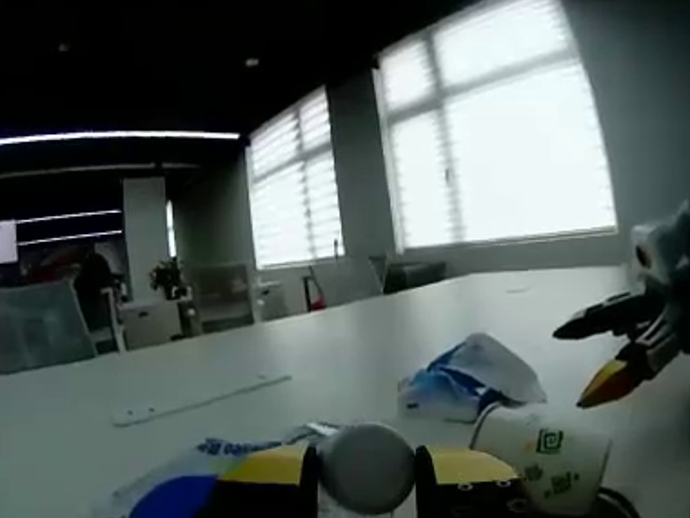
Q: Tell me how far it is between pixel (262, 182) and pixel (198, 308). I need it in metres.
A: They're about 2.36 meters apart.
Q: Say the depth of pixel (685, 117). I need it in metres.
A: 1.37 meters from the camera.
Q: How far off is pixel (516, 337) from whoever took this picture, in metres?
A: Estimated at 0.64 meters.
